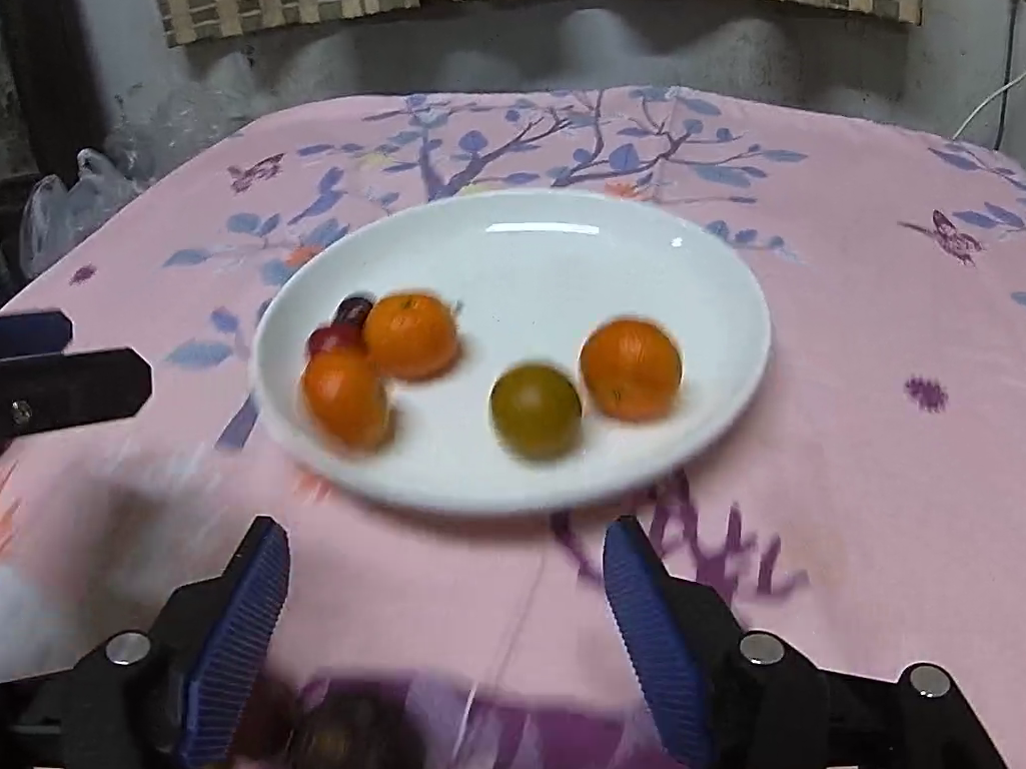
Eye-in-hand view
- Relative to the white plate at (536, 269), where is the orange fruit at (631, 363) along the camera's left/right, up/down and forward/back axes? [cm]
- 2.0 centimeters to the right, 5.7 centimeters down, 12.3 centimeters back
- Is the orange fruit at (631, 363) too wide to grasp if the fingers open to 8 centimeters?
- no
